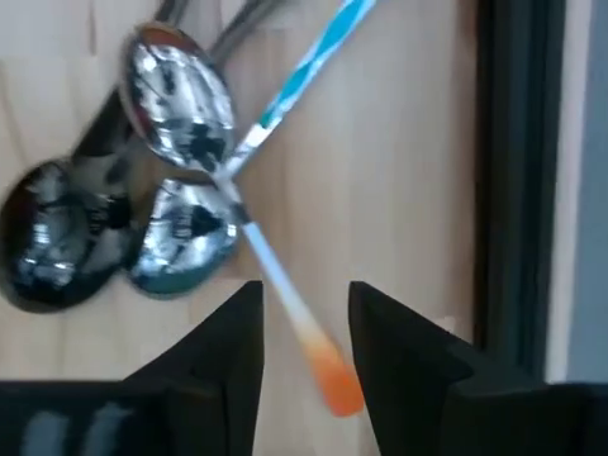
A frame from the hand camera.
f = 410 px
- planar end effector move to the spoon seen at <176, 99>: 4.0 cm left, then 4.9 cm up
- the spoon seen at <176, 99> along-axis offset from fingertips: 4.6 cm
